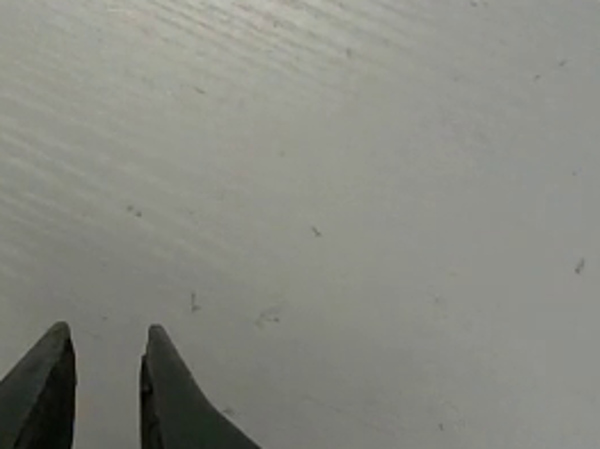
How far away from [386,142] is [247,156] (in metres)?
0.038

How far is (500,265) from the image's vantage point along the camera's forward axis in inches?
10.33

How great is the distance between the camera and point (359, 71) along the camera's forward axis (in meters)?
0.248

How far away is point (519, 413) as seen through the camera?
27.0cm

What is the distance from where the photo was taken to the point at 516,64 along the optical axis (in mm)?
254

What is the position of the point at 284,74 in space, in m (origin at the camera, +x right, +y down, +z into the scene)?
(-0.005, -0.041, 0.245)

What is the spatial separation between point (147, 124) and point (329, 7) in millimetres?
58

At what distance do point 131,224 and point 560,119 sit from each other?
0.394ft

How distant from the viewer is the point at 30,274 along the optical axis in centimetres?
24.3

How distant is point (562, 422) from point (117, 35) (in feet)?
0.551

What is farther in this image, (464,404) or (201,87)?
(464,404)

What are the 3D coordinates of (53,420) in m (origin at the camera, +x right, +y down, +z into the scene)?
(-0.031, 0.025, 0.108)

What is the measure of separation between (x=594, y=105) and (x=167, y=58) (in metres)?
0.116

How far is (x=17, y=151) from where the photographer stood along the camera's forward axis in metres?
0.238

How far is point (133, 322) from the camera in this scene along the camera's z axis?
0.818 feet

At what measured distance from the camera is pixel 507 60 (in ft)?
0.832

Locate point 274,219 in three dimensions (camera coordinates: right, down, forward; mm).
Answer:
(-8, -1, 251)

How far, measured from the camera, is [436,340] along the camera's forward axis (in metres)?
0.263

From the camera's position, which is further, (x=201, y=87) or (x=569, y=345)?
(x=569, y=345)

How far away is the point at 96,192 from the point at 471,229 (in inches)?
4.10

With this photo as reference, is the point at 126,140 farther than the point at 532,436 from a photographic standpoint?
No
